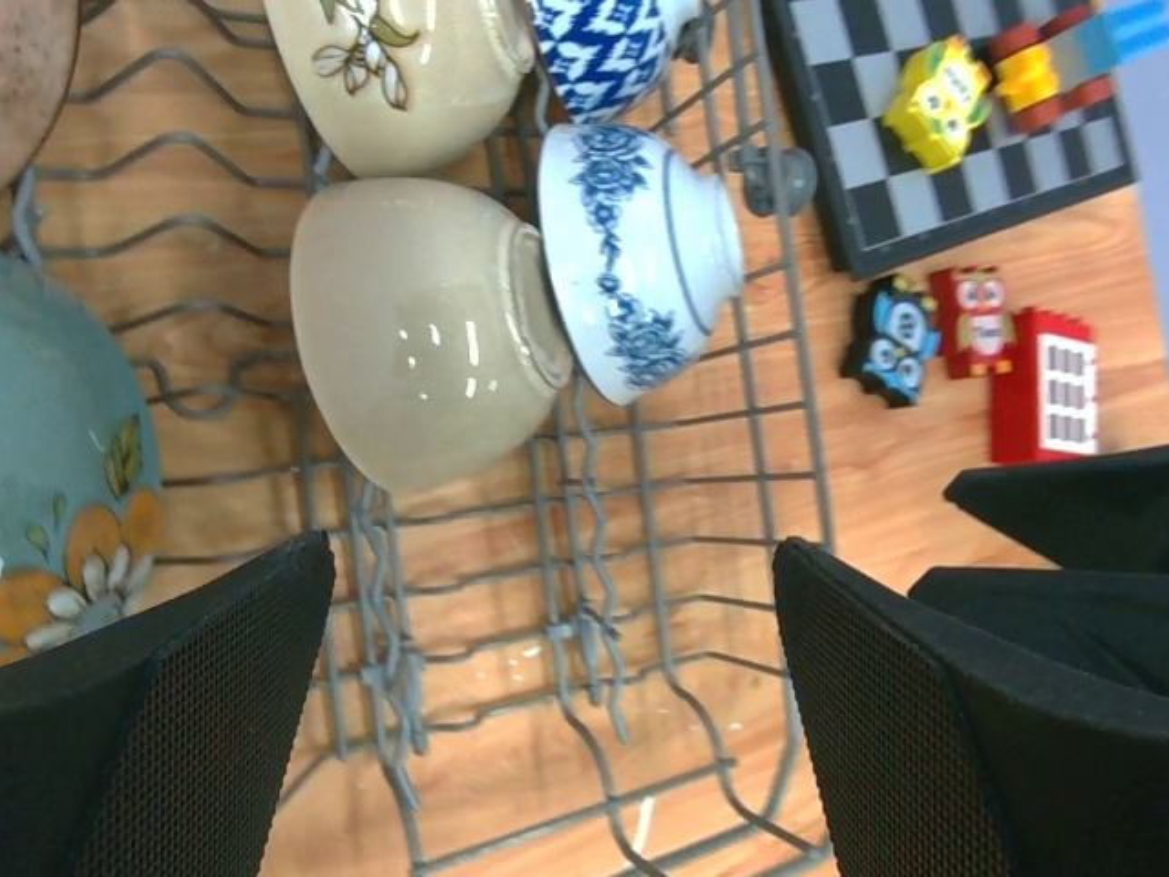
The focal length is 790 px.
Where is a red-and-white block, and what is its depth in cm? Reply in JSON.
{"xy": [1047, 391], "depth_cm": 49.1}
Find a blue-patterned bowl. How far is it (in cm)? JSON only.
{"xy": [638, 220], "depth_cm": 28.0}
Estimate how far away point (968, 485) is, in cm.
25.1
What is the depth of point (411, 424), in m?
0.25
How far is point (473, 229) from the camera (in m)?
0.25
